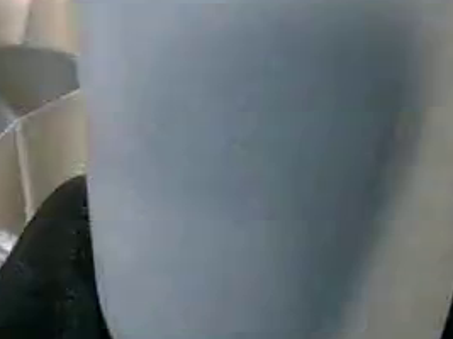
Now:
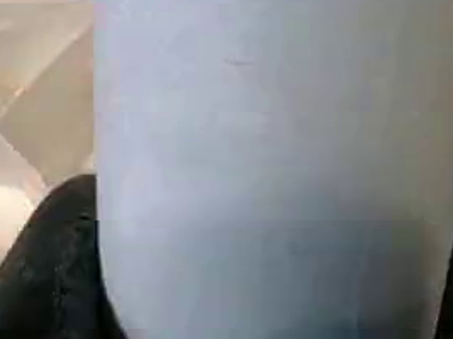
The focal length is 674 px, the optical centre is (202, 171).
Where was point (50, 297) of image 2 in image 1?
on the gripper
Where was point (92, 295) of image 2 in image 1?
on the gripper
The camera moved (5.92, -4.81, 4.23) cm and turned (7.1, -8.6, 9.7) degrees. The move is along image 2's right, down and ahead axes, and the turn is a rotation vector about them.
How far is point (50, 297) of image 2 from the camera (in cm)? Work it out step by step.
Match in image 1: it moves with the camera, so can't triangulate
Estimated depth: about 7.4 cm
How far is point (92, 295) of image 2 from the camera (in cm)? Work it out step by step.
Match in image 1: it moves with the camera, so can't triangulate
Estimated depth: about 7.7 cm
